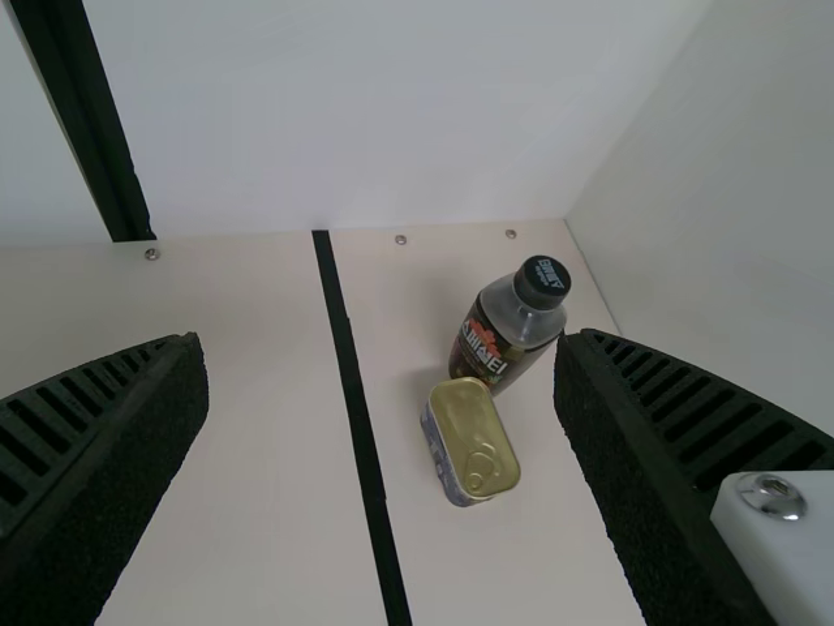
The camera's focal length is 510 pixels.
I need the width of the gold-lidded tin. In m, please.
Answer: 0.064
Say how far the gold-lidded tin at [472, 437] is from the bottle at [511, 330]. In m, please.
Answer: 0.097
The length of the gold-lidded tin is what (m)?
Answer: 0.101
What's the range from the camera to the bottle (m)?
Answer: 0.395
